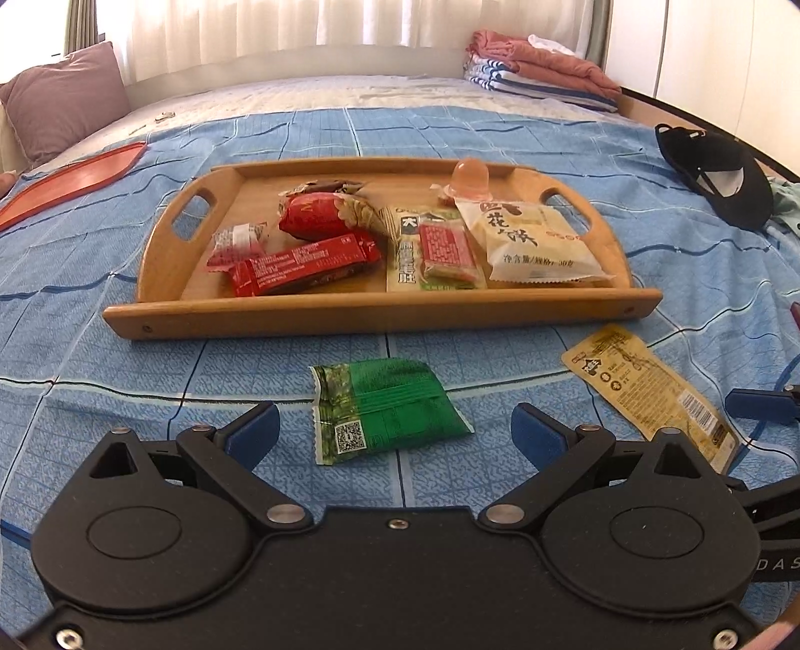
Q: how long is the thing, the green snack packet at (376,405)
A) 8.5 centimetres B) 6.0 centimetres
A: B
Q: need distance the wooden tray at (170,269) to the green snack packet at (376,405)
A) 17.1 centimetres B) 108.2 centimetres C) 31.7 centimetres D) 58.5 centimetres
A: A
